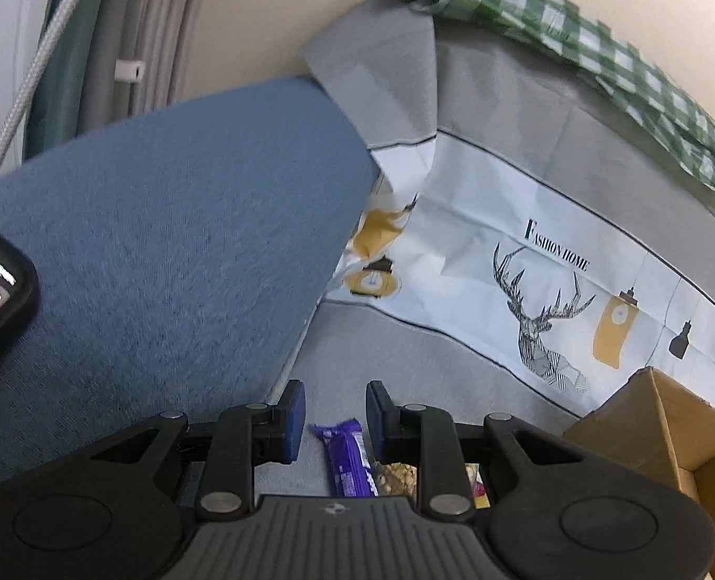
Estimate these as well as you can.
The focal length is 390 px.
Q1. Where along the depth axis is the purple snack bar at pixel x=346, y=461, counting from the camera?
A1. 0.249 meters

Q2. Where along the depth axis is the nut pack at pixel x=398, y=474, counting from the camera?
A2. 0.251 meters

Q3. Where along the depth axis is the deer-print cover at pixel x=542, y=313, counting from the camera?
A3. 0.514 meters

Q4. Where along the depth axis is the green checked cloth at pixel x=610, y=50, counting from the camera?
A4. 0.383 meters

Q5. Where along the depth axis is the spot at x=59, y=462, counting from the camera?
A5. 0.057 meters

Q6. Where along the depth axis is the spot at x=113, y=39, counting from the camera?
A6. 0.397 meters

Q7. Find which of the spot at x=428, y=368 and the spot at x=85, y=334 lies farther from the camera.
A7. the spot at x=428, y=368

